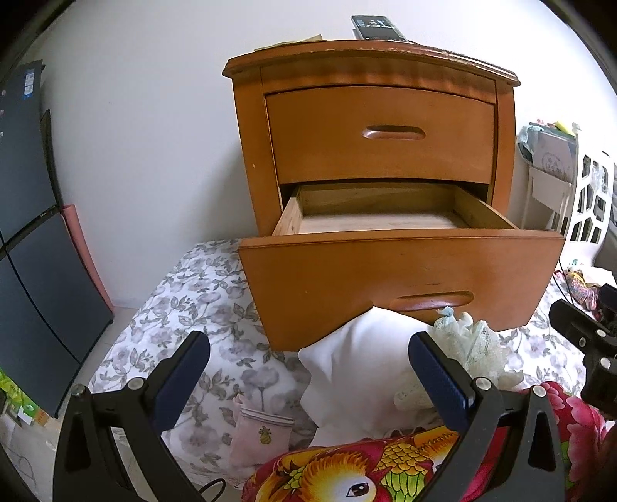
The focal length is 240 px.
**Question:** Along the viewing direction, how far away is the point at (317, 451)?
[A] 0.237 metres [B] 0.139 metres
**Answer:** B

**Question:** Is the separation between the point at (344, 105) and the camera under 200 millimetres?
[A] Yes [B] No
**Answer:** B

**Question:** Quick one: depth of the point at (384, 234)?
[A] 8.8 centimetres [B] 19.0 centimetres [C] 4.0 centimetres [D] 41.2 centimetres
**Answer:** B

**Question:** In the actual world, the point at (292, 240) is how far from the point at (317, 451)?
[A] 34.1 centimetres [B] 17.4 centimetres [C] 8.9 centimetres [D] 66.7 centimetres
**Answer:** B

